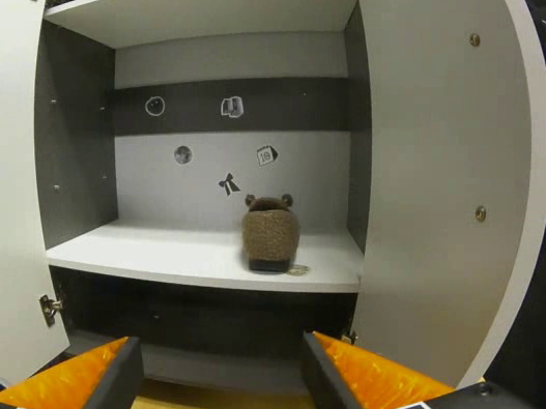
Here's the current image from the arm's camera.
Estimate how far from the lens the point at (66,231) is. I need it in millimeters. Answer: 495
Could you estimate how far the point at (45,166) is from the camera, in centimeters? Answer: 42
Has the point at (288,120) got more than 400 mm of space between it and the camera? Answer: Yes
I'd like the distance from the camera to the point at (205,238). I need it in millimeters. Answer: 580
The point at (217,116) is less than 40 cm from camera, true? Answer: No
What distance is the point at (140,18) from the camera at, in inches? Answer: 18
